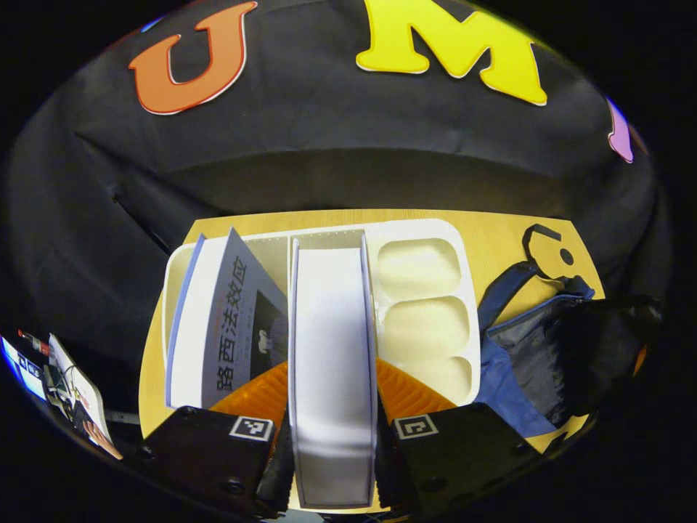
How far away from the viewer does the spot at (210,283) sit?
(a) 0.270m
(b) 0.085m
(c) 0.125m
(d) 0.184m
(c) 0.125m
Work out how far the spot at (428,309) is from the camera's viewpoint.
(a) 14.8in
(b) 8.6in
(b) 8.6in
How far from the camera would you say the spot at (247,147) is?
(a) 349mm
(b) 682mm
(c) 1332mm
(a) 349mm
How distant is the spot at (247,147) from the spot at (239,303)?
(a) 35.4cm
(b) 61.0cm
(a) 35.4cm
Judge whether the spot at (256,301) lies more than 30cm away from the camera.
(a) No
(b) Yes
(a) No
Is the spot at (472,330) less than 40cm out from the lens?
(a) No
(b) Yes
(b) Yes
